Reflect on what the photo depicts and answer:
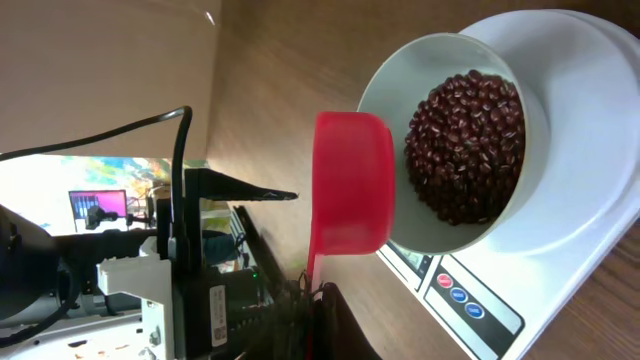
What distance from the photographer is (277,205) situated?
0.56 m

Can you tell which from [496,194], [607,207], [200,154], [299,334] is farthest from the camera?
[200,154]

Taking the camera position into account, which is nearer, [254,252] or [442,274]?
[442,274]

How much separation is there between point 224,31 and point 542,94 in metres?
0.80

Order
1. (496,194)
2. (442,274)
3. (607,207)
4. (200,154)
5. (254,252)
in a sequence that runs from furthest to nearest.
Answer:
(200,154) → (254,252) → (442,274) → (496,194) → (607,207)

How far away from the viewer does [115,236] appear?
22.5 cm

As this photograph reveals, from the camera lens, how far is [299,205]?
0.49 meters

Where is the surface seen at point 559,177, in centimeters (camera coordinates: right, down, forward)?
(12.2, -0.1, 16.2)

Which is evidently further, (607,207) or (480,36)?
(480,36)

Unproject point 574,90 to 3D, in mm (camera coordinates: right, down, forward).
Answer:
(124, -43, 155)

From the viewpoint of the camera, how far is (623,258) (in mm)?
172

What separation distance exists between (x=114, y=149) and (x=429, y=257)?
0.90m

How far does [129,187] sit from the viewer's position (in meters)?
2.13

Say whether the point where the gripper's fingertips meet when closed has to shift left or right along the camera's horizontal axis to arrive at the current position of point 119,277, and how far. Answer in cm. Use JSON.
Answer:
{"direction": "left", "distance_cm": 9.2}

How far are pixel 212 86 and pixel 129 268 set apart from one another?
2.778 ft

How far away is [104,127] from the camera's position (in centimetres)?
84.1

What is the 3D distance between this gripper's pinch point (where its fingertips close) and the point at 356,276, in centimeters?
29.3

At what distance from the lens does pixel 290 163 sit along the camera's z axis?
509mm

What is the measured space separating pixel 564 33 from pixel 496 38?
35mm

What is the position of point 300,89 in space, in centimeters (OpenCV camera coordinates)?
(-2.4, -13.2, 47.6)

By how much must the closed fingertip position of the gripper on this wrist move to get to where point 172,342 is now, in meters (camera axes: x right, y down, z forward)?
(-0.069, 0.043, 0.059)

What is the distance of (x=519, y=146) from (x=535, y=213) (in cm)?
3.7

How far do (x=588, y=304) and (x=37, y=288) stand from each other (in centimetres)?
30.7

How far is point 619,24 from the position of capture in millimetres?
171

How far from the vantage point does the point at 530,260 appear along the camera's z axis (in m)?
0.19

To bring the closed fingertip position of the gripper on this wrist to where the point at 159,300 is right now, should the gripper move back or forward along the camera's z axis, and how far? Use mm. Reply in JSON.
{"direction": "forward", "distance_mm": 60}

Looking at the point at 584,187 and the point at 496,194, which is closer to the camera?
the point at 584,187
